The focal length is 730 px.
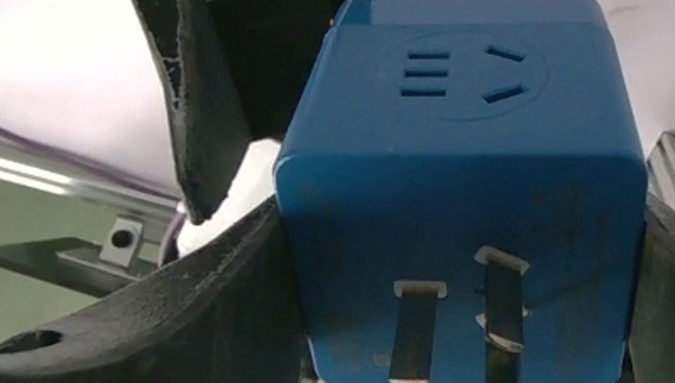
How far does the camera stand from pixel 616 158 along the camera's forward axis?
0.345ft

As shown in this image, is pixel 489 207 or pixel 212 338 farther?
pixel 489 207

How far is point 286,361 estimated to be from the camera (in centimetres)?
12.6

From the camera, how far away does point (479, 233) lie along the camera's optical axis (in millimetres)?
116

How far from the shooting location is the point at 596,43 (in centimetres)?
13.0

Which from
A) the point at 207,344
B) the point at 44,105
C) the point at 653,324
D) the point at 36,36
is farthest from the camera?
the point at 44,105

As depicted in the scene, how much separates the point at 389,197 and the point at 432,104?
0.02 meters

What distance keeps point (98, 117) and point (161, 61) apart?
718 millimetres

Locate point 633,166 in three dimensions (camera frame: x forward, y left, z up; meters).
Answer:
(0.105, -0.045, 0.003)

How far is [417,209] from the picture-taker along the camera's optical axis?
0.380 feet

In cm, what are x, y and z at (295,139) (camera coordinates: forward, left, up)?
(11.9, 0.6, 0.8)

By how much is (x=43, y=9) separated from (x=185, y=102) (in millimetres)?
697

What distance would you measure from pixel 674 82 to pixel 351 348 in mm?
748

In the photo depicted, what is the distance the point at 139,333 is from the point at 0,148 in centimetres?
92.4

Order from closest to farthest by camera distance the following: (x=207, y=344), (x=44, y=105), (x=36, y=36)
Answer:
(x=207, y=344), (x=36, y=36), (x=44, y=105)

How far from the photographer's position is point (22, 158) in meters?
0.93

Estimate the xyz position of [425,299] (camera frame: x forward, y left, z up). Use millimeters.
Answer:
(124, -15, -18)

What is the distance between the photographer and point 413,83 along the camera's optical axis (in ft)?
0.41

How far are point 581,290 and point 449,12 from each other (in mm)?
63

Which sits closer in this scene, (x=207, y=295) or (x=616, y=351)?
(x=207, y=295)

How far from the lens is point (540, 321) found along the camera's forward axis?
12.5 centimetres

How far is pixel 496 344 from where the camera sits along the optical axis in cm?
11.9

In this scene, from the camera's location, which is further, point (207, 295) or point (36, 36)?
point (36, 36)
